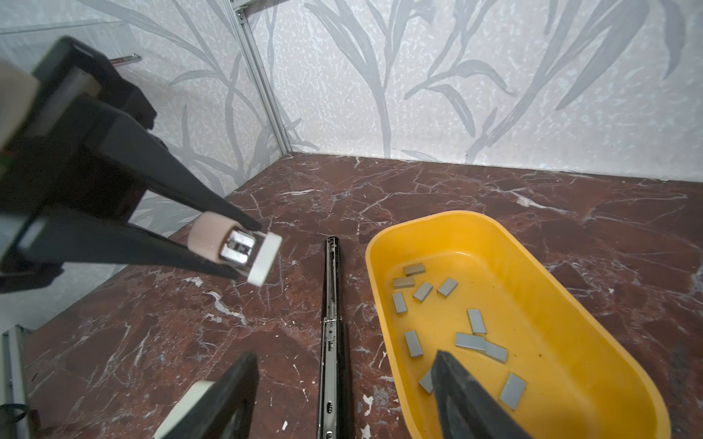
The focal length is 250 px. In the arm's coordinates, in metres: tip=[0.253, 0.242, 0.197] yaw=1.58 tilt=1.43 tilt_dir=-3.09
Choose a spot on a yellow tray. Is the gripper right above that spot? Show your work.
Yellow tray: at (591, 394)
Where the gripper would land: below the picture
Offset right in the picture ~ 0.167 m
Offset up in the picture ~ 0.038 m
Picture right, in the arm's axes = (cos(yaw), sin(yaw)) = (cos(1.58), sin(1.58)) = (-0.009, 1.000)
Picture up, in the arm's axes = (-sin(yaw), cos(yaw)) = (-1.000, -0.009)
Move = offset right * picture right + offset up * picture up = 0.167 * (-0.009, 1.000) + 0.038 * (-1.000, -0.009) = (-0.040, 0.167) m
New position = tip + move = (0.253, 0.242) + (-0.040, 0.167) = (0.213, 0.409) m
Distance to move = sqrt((-0.040)**2 + 0.167**2) = 0.172 m
Lined up (within 0.02 m)? 0.172 >= 0.02, so no
